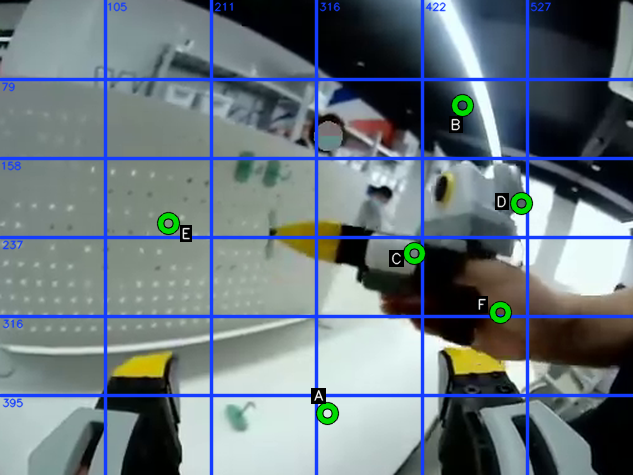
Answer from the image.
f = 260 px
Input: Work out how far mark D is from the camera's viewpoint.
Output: Mark D sits about 6.2 inches away.
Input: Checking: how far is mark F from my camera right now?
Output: About 6.1 inches.
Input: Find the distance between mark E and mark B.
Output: Approximately 174.4 inches.
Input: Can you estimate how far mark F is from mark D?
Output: Around 3.3 inches.
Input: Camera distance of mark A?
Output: About 14.1 inches.
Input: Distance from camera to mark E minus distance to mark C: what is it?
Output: About 6.2 inches further away.
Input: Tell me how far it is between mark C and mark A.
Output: Somewhere around 13.6 inches.
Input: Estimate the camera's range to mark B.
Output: About 131.1 inches.
